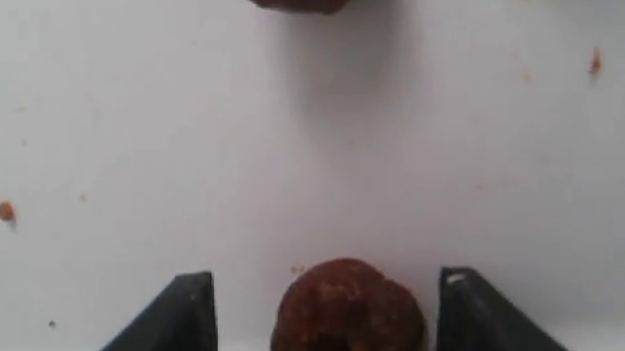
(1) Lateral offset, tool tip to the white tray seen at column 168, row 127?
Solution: left 3.5 cm
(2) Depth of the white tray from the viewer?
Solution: ~14.2 cm
